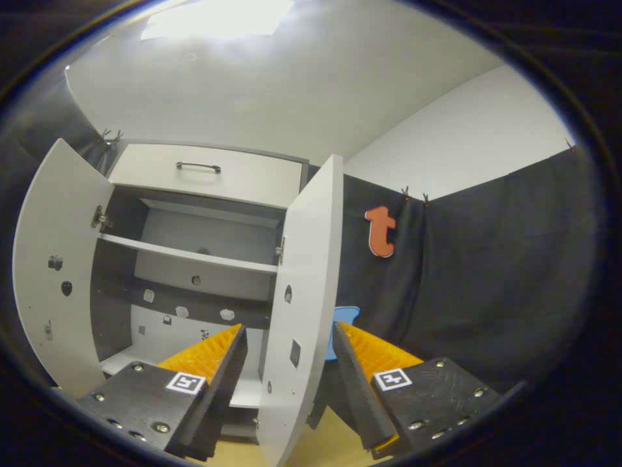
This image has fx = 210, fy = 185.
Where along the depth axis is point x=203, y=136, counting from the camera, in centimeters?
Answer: Depth: 214.2 centimeters.
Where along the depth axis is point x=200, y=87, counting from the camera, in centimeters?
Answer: Depth: 134.9 centimeters.
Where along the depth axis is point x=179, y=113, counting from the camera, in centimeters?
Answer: Depth: 165.2 centimeters.
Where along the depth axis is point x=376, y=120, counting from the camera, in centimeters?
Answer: Depth: 215.3 centimeters.
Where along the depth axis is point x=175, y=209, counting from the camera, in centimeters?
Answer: Depth: 60.4 centimeters.
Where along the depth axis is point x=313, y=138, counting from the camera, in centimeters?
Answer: Depth: 254.3 centimeters.
